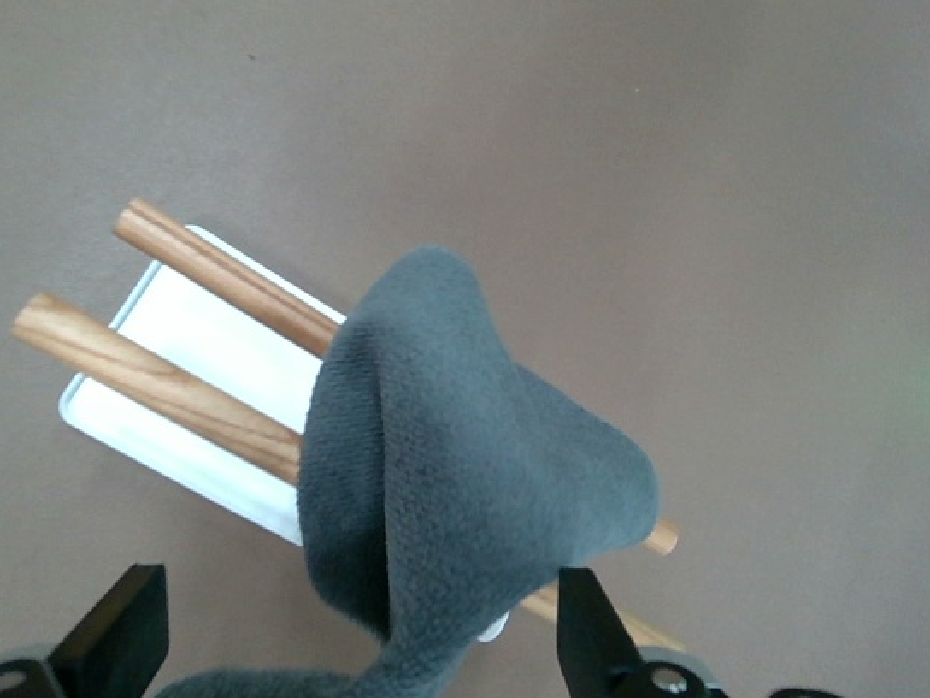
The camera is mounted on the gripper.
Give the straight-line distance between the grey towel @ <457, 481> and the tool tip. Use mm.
43 mm
